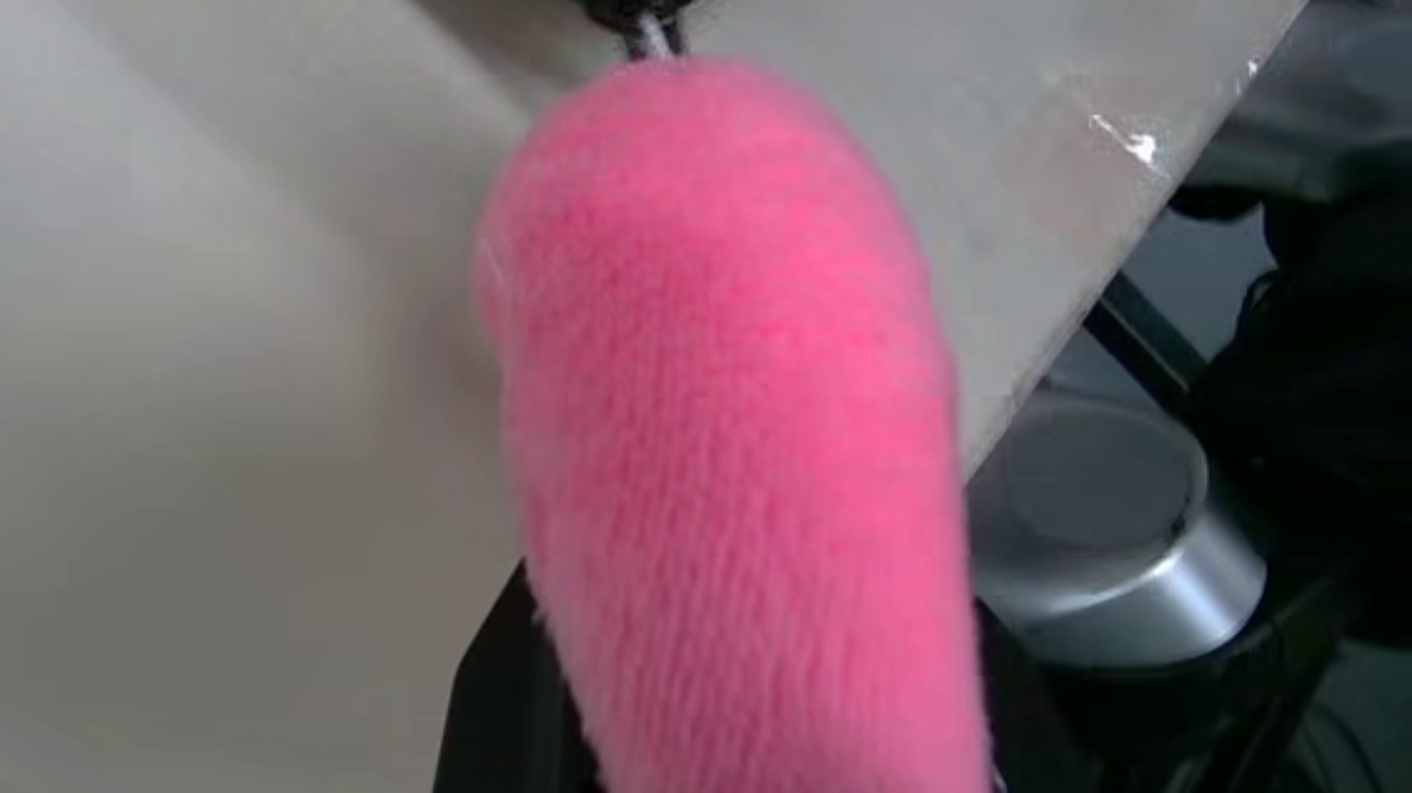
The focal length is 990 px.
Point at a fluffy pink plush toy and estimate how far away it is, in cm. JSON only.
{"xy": [729, 419], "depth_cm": 5.7}
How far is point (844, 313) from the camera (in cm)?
6.1
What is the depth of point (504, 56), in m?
0.12
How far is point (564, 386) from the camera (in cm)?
6.2
